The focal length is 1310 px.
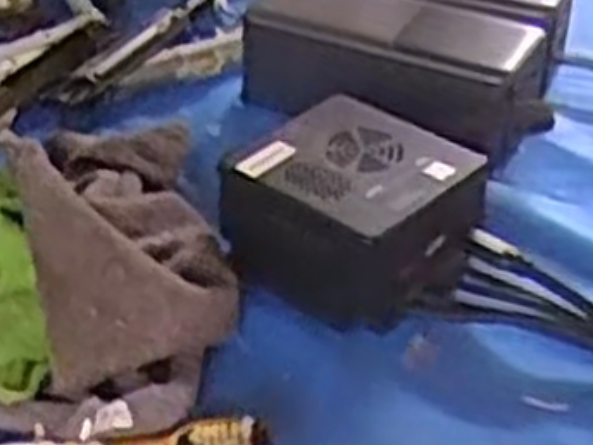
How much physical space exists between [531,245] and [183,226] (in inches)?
5.58

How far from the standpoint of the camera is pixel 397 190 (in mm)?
489

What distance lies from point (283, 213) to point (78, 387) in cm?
10.0

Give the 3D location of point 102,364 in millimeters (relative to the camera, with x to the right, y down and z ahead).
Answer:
(-68, 50, 453)

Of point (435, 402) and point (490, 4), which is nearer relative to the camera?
point (435, 402)

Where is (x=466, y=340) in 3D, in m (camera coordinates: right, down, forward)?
(0.061, 0.043, 0.487)

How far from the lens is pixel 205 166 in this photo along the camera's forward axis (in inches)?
22.46

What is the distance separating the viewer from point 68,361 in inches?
17.86

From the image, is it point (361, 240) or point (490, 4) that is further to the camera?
point (490, 4)

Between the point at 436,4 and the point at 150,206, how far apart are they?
0.186 meters

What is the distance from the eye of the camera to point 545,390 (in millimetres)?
473

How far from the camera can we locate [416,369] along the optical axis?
0.478 m

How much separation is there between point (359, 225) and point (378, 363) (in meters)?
0.051

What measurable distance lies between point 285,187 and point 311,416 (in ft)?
0.278

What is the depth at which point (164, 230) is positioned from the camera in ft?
1.603

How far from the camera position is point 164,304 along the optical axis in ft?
1.504

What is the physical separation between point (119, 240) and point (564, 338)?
0.537 ft

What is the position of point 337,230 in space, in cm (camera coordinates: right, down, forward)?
(1.5, 0.3, 47.9)

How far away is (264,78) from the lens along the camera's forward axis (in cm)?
60.9

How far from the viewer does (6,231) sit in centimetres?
48.6
